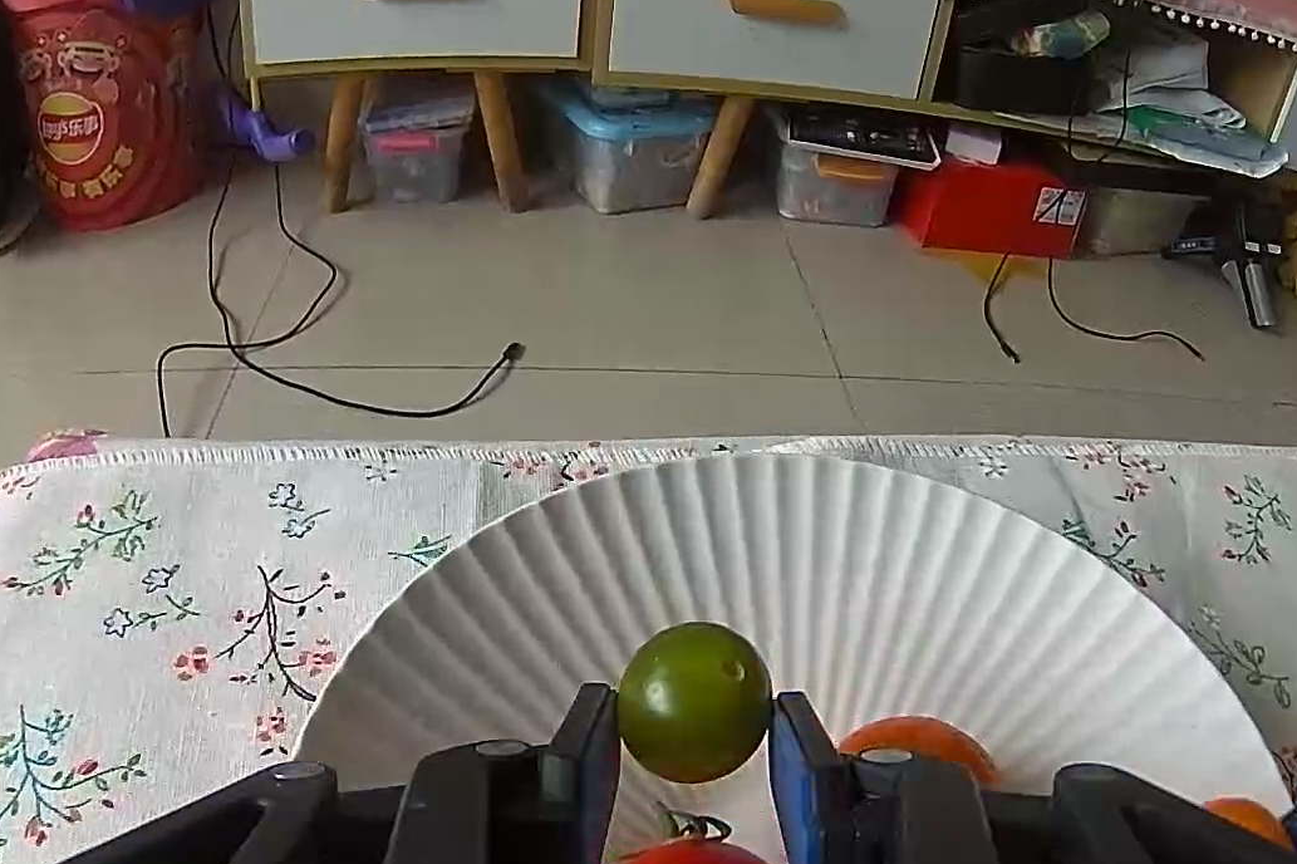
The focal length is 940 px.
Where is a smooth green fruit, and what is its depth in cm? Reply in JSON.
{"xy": [696, 701], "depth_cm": 14.2}
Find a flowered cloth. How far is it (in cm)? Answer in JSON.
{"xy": [93, 592], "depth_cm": 22.7}
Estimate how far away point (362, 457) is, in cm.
27.4
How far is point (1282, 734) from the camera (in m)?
0.234
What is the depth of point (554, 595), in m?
0.205
